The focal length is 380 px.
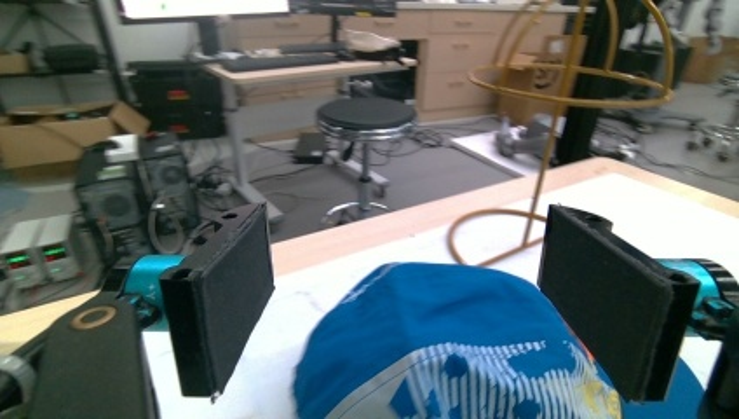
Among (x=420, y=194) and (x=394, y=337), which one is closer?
(x=394, y=337)

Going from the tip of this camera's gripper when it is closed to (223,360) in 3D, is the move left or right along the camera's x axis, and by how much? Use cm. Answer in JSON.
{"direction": "left", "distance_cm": 3.8}

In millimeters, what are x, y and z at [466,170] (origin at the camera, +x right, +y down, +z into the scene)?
(554, -225, 2179)

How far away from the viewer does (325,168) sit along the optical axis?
7.125ft

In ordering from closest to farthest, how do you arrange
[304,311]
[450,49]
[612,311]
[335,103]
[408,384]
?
1. [612,311]
2. [408,384]
3. [304,311]
4. [335,103]
5. [450,49]

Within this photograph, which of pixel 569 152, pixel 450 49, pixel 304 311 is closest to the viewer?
pixel 304 311

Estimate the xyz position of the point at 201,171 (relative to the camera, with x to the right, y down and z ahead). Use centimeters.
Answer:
(-92.9, -20.6, 208.0)

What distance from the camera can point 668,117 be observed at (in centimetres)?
306.1

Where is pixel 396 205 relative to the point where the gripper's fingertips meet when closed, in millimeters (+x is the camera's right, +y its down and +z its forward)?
(117, -28, 1685)

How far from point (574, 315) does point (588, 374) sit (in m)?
0.126

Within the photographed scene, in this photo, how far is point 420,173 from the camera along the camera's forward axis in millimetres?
2115

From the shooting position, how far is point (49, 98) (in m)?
2.398

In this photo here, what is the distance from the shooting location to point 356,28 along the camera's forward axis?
8.004 ft

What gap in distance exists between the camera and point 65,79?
2.389 m

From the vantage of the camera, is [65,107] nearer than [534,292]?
No

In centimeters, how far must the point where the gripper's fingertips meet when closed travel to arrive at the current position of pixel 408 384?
8.2

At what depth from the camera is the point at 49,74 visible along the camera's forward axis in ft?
7.332

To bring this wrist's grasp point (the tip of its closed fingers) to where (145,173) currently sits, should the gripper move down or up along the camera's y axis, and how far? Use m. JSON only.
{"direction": "up", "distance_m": 0.141}

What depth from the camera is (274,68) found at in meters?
1.367

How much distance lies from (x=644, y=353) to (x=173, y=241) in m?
1.594

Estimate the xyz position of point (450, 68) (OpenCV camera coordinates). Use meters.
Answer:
(0.615, -1.069, 2.879)

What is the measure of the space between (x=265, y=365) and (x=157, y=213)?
130.3cm

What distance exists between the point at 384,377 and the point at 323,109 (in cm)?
109.7

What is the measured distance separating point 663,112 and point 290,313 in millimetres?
3870

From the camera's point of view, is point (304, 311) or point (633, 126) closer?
point (304, 311)

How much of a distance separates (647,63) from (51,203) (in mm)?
4333

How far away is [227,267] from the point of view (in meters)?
0.076
